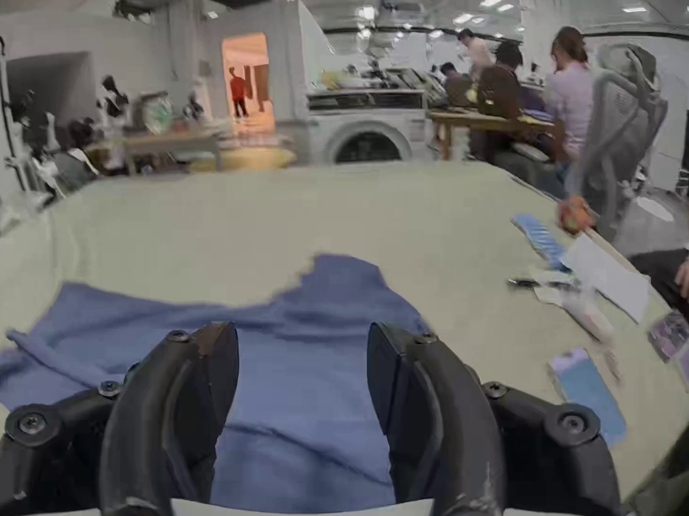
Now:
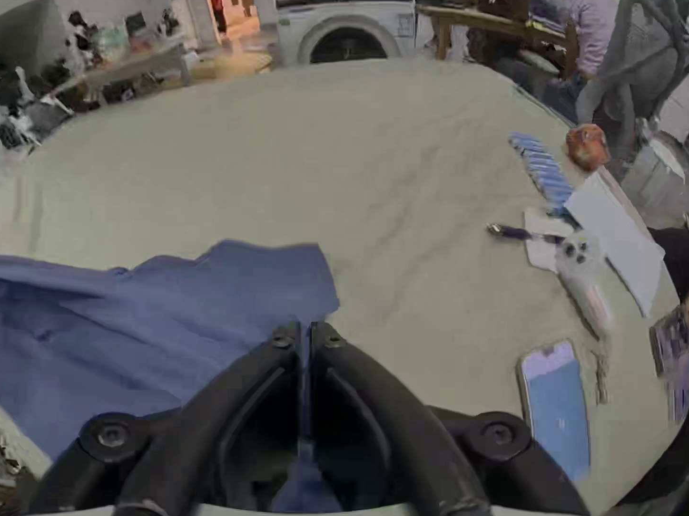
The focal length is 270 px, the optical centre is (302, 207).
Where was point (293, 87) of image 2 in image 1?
[330, 182]
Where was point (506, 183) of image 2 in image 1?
[513, 250]
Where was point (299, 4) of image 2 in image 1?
[327, 108]
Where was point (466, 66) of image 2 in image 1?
[471, 164]
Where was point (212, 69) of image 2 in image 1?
[236, 159]
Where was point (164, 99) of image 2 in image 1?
[205, 179]
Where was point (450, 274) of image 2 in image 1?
[483, 312]
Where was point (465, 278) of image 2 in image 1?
[494, 314]
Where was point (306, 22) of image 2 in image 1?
[333, 125]
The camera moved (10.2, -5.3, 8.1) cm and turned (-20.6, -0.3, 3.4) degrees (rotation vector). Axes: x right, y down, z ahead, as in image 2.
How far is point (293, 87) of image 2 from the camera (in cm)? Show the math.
Match in image 1: (330, 182)
Lens distortion: too large to triangulate
Estimated depth ≈ 68.7 cm
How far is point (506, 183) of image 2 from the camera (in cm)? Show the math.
Match in image 1: (513, 250)
Lens distortion: too large to triangulate
Estimated depth ≈ 32.2 cm
